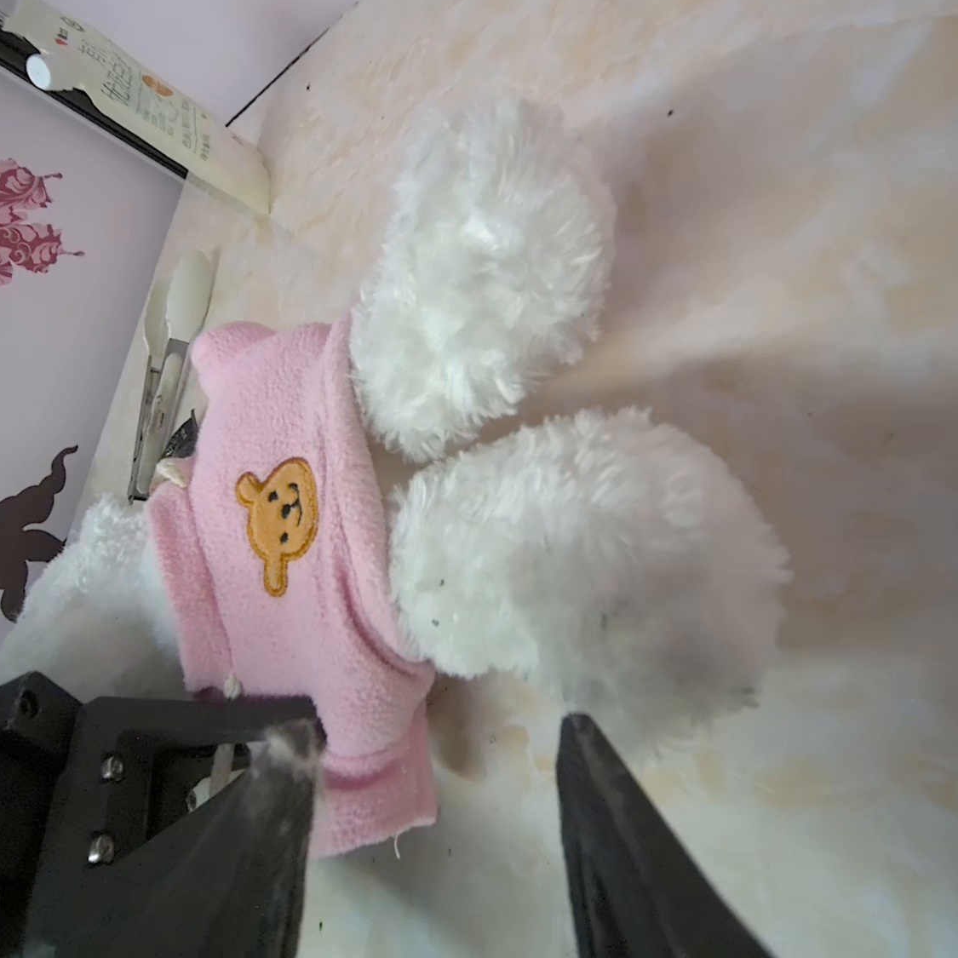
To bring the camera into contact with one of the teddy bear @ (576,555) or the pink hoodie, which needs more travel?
The pink hoodie

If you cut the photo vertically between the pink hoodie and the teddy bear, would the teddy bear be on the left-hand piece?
No

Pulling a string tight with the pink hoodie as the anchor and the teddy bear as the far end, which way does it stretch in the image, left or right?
Right

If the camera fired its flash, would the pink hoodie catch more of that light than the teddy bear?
No

